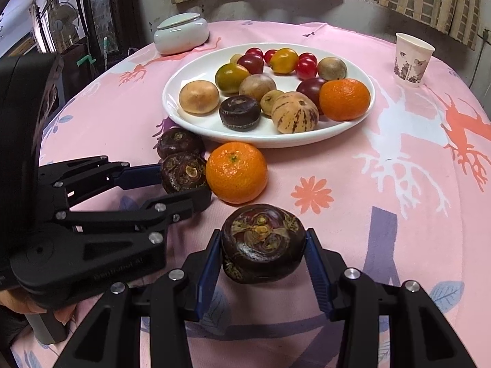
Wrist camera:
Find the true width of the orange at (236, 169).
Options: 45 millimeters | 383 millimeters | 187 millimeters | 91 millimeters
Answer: 45 millimeters
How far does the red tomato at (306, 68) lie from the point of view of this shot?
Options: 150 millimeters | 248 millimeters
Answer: 248 millimeters
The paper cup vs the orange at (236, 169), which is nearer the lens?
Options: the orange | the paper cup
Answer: the orange
